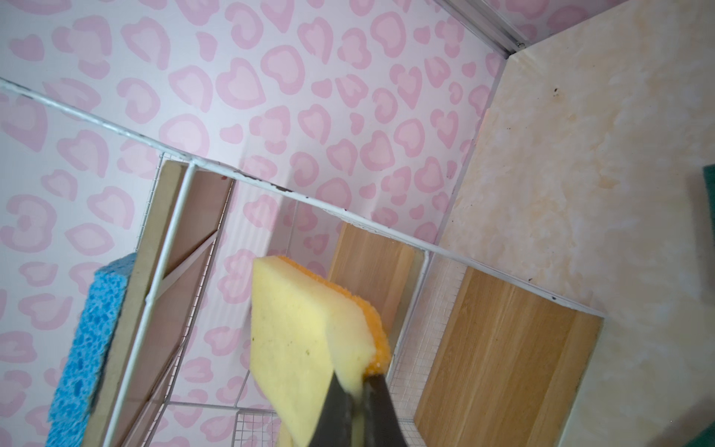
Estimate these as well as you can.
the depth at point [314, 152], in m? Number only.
0.472
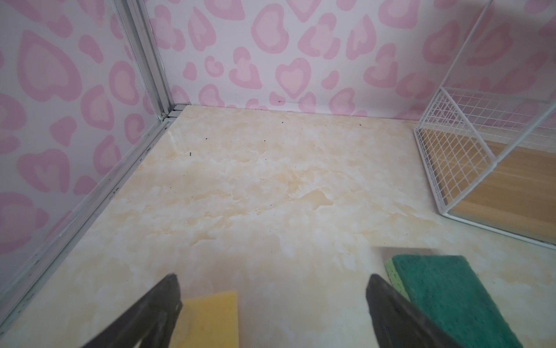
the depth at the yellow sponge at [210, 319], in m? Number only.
0.148
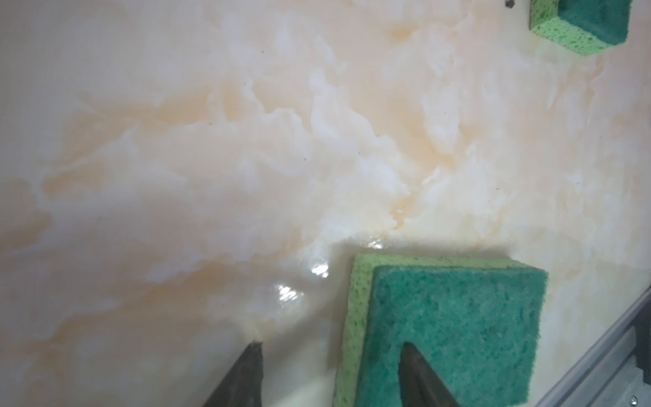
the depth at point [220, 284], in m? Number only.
0.096
